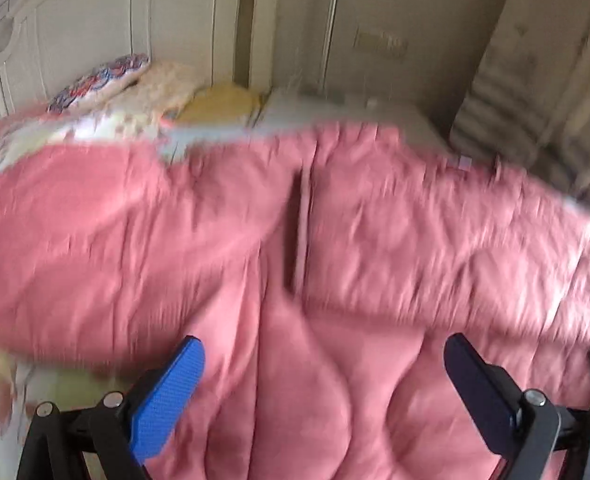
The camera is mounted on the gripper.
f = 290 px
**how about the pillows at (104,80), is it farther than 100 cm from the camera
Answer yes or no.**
no

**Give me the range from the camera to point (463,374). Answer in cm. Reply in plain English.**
The range from the camera to point (463,374) is 8.0 cm.

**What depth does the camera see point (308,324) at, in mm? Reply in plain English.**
Point (308,324) lies at roughly 156 mm from the camera.

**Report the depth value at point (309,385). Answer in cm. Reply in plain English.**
Point (309,385) sits 13.1 cm from the camera.

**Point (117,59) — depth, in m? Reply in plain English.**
Point (117,59) sits 0.662 m from the camera.

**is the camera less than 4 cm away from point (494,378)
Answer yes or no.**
no

